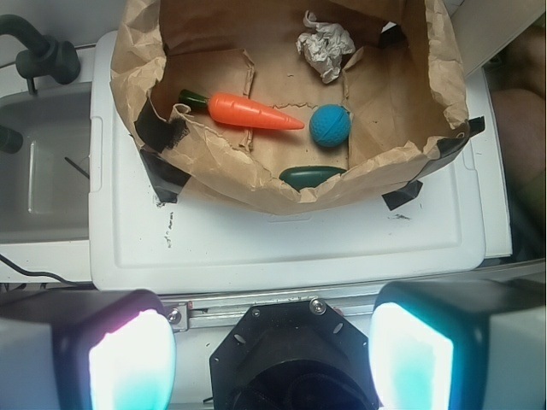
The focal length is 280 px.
Depth to point (102, 246), please. Answer: 28.6 cm
Need depth of the white table near (282, 243) from the camera. Answer: 28.2 cm
If I'm looking through this camera, how far away is point (244, 349)? Answer: 26.1 cm
